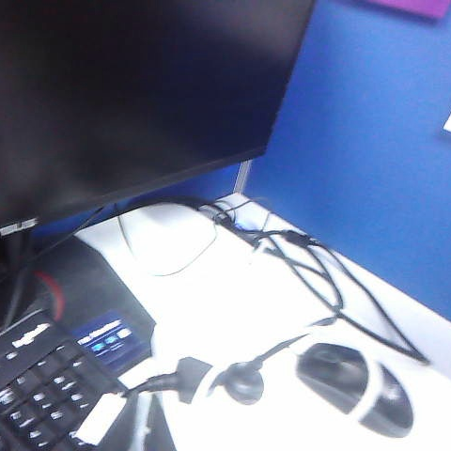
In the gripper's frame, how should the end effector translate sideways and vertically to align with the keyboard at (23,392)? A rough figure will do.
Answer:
11 cm to the left / 18 cm down.
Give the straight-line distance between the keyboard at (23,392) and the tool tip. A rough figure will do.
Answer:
26 cm.
